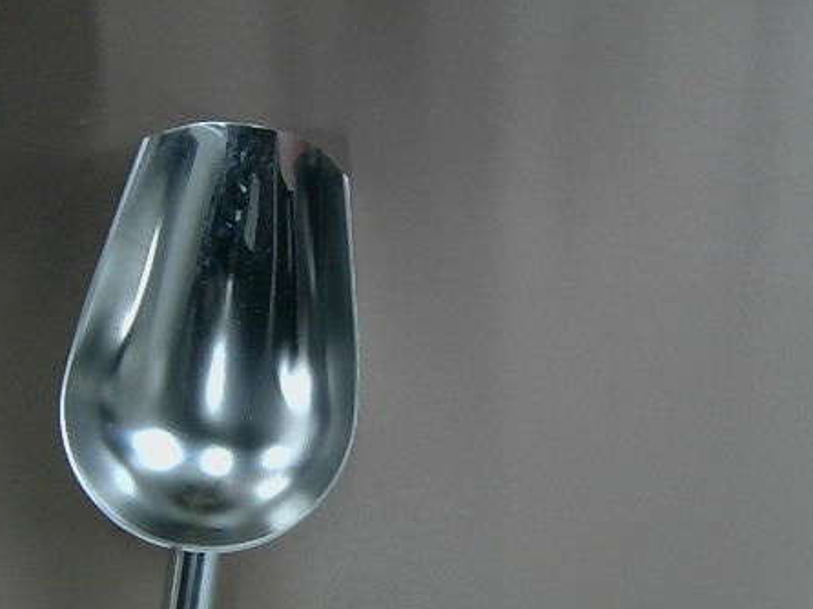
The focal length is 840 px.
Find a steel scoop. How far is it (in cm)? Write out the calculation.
Position in the image: (208, 400)
Edges: (72, 464), (341, 464)
Size in pixels = 341 - 72 = 269 px
True size ~ 8.9 cm
Depth = focal length * true size / size in pixels = 840 * 8.9 / 269 = 27.8 cm
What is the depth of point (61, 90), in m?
0.294
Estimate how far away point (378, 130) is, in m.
0.308
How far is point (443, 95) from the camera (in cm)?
30.7
